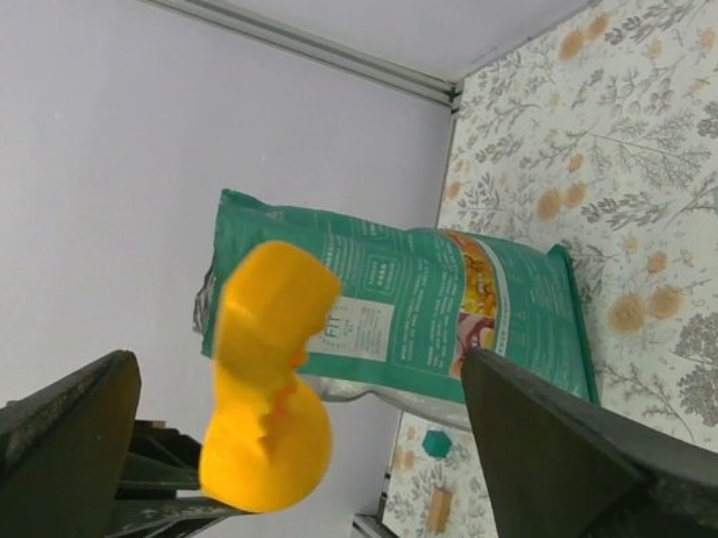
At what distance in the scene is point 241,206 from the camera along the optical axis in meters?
0.517

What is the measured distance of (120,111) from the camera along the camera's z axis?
0.839 meters

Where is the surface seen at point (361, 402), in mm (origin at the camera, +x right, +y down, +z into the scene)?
(2, 220, 971)

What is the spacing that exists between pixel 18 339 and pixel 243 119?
46.4 cm

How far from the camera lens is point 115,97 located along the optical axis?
83.6cm

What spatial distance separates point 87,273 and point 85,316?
0.063 metres

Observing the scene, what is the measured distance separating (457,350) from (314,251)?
0.486ft

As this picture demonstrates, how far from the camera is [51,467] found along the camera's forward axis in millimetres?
91

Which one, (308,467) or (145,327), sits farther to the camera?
(145,327)

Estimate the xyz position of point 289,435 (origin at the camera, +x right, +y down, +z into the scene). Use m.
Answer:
(-0.026, 0.061, 0.213)

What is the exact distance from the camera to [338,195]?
971mm

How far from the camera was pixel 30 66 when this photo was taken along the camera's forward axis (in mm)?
793

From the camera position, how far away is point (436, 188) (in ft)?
3.280

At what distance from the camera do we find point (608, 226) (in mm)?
625

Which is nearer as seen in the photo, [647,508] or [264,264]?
[647,508]

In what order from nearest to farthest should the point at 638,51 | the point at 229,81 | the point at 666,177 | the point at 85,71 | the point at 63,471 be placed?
the point at 63,471 → the point at 666,177 → the point at 638,51 → the point at 85,71 → the point at 229,81

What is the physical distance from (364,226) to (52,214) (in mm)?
512

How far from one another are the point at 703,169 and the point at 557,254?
16.6cm

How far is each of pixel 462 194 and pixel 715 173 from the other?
15.63 inches

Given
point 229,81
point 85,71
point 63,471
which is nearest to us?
point 63,471

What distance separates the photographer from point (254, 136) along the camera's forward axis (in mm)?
917

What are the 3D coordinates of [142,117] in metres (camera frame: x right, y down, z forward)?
(-0.322, -0.224, 0.850)

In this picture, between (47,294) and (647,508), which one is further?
(47,294)
